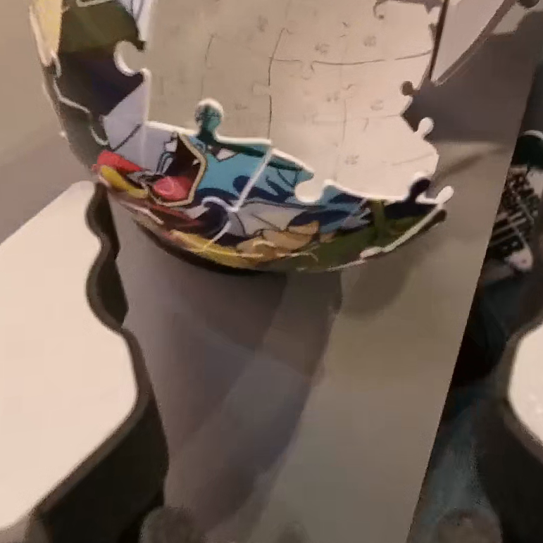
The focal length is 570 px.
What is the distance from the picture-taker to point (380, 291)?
0.713 feet

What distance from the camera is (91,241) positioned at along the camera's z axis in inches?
4.11

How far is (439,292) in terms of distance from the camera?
8.81 inches

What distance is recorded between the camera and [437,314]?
22.0cm

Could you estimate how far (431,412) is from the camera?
0.673 feet
